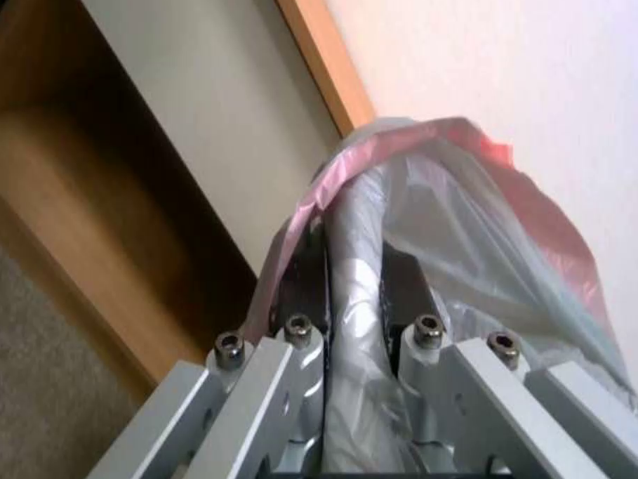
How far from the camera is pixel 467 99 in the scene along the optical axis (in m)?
0.61

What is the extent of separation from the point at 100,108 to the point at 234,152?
358 millimetres

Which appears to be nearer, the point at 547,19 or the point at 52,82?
the point at 52,82

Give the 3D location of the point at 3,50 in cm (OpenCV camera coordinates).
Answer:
(-30.8, -13.9, 32.7)

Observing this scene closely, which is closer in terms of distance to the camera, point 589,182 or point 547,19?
point 547,19

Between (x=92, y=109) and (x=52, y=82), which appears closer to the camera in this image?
(x=52, y=82)

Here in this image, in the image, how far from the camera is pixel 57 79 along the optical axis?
17.49 inches

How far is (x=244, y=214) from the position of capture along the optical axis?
35.4 centimetres

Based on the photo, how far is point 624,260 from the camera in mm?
697

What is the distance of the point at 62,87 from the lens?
471mm

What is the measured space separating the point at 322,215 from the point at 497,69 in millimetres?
592

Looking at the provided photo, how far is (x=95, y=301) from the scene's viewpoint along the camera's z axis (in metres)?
0.43

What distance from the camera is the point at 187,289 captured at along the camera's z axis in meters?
0.57

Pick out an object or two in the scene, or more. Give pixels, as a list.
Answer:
- bag (467,227)

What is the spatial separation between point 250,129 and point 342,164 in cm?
21.5

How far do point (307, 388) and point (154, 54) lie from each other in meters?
0.30

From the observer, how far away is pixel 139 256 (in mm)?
509

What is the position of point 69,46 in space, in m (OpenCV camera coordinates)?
(-0.300, -0.174, 0.403)
